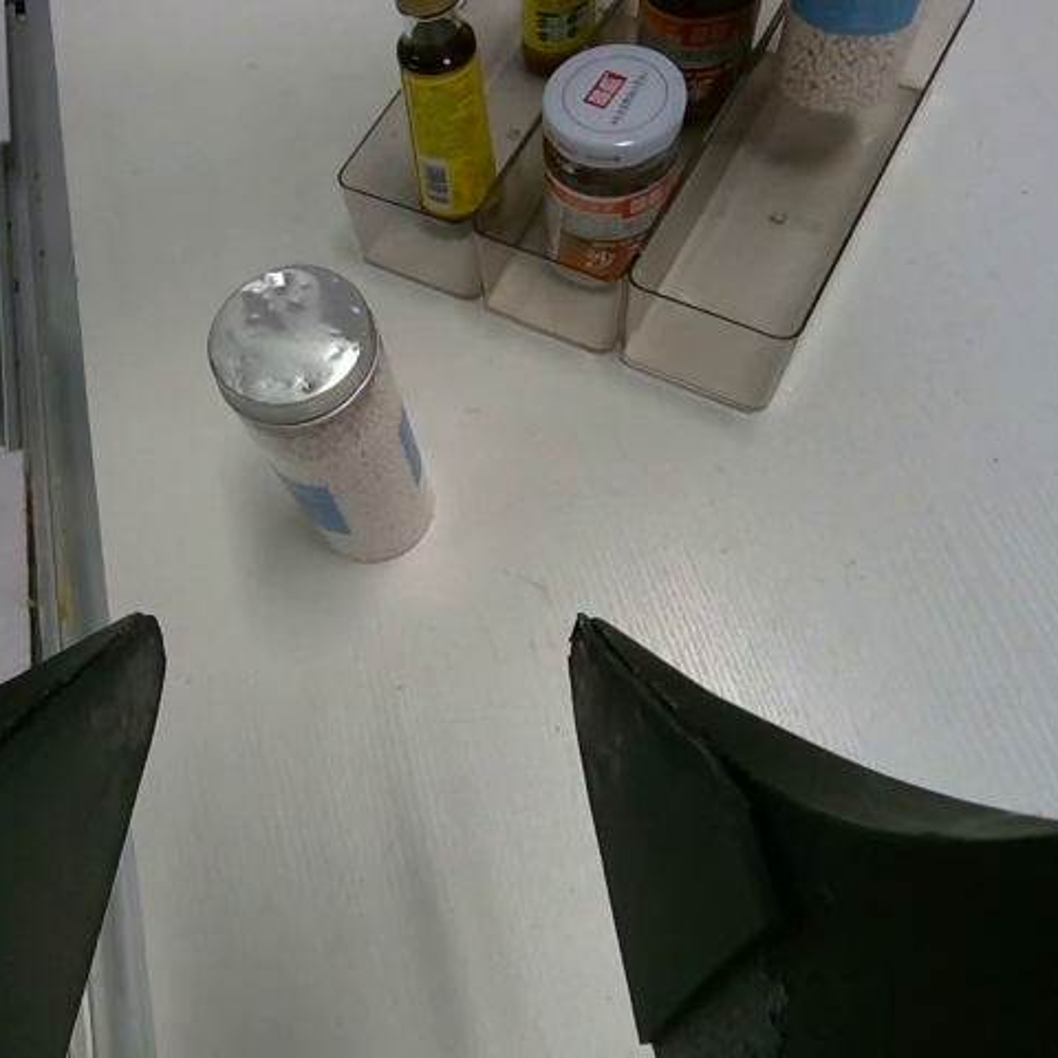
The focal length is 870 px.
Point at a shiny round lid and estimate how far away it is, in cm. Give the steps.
Pixel: (296, 331)
Edges: (217, 383), (367, 308)
Span in the image = √((367 - 217)² + (383 - 308)²) = 168 px
Actual span ≈ 5.7 cm
Distance = focal length × actual span / span in the image = 870 × 5.7 / 168 = 29.5 cm
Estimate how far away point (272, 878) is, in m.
0.373
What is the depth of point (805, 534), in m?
0.389
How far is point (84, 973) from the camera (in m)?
0.114
